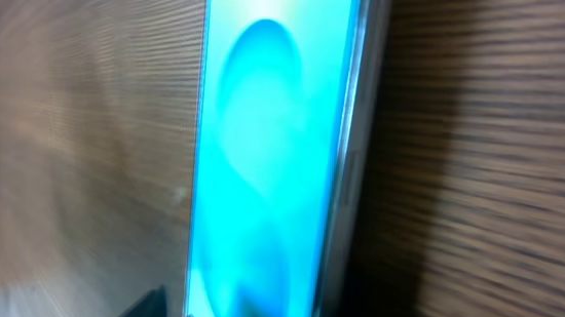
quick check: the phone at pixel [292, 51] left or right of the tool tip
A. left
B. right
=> B.
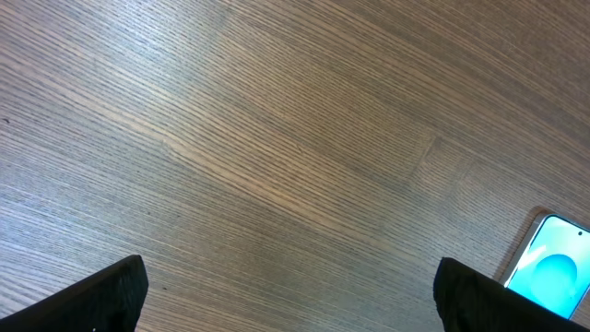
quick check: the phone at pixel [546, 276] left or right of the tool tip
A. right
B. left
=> A.
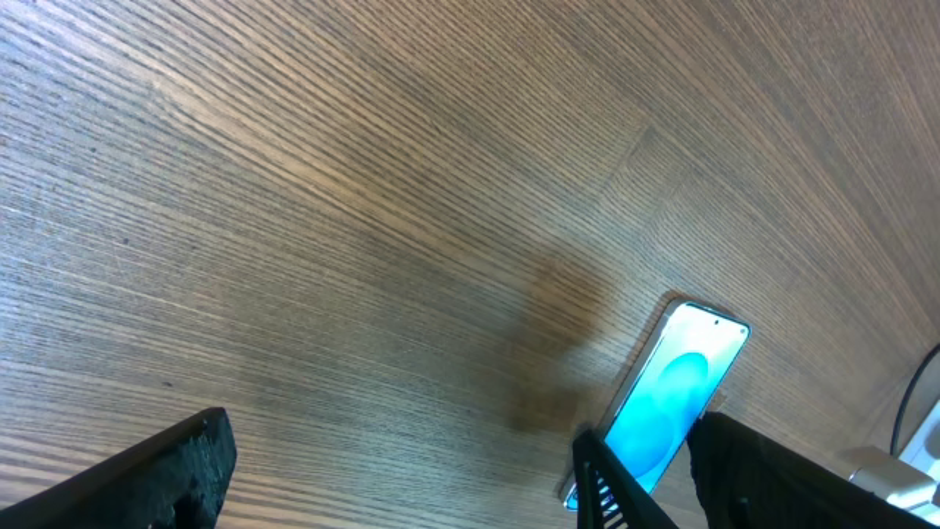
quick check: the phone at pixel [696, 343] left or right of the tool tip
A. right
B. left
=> A.
